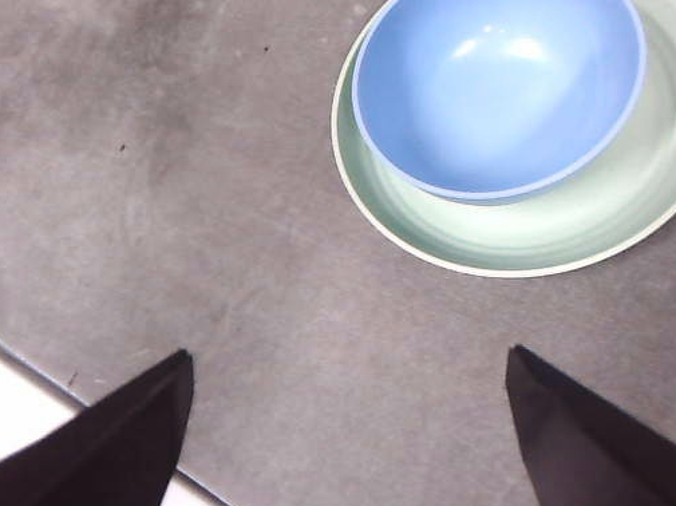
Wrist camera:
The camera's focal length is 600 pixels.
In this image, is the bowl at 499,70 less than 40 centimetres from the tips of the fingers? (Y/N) Y.
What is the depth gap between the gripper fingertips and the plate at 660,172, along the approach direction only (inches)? 7.2 inches.
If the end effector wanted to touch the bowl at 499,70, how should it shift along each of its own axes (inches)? Right 3.5 inches, up 1.1 inches, forward 10.2 inches.
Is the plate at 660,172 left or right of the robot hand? Right.
